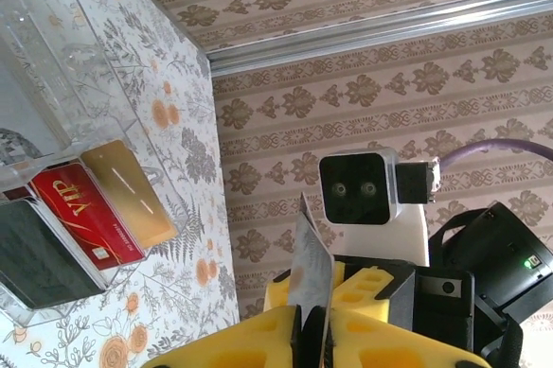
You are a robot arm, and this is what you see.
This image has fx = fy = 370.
Prompt: Suppose the right side of the image were blacked out. Would the gold card at 128,193 be hidden?
Response: no

Prompt: In a photo editor, should I drag the dark card at 38,254 left or right to bring it horizontally closer to the gold card at 128,193?
Response: right

Prompt: In the camera's view, which direction should the gripper travel to reach the red VIP card at 83,215, right or left?
Response: left

